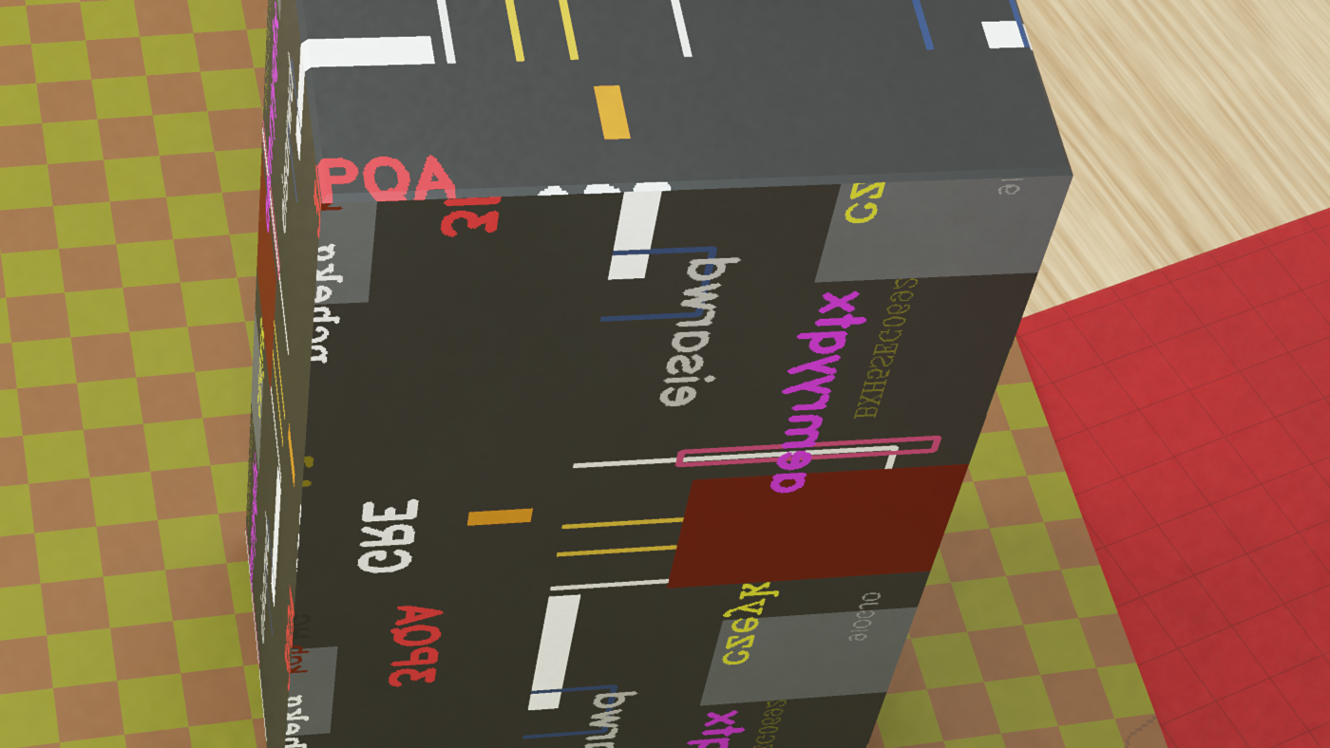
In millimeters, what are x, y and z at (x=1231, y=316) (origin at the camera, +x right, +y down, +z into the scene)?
(114, -12, 601)

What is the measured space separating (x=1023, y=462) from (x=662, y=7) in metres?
0.199

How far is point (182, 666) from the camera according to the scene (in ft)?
1.698

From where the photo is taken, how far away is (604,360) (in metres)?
0.402

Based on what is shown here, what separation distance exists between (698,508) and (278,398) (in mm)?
66

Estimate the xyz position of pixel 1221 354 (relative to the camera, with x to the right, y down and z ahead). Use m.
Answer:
(0.110, -0.004, 0.595)

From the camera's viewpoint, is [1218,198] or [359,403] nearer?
[359,403]

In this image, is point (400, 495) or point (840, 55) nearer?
point (840, 55)

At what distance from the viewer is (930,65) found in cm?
39.5

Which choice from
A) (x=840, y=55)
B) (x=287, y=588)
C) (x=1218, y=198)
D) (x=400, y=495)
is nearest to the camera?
(x=840, y=55)

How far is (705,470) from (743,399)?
1.7cm

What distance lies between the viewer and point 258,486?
19.56 inches

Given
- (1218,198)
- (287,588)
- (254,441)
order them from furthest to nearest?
(1218,198)
(254,441)
(287,588)

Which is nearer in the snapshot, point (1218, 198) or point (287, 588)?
point (287, 588)

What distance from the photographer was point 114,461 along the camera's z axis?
54.2cm

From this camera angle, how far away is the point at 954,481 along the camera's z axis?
44.0 cm

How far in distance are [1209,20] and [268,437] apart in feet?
4.177

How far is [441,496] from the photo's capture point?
421 millimetres

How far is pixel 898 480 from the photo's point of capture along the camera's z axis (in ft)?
1.435

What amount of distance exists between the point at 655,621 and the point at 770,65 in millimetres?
103

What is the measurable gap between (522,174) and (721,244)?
0.096 feet

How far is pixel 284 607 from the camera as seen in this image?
1.496 ft

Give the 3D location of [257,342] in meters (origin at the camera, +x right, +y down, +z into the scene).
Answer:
(-0.066, -0.005, 0.483)
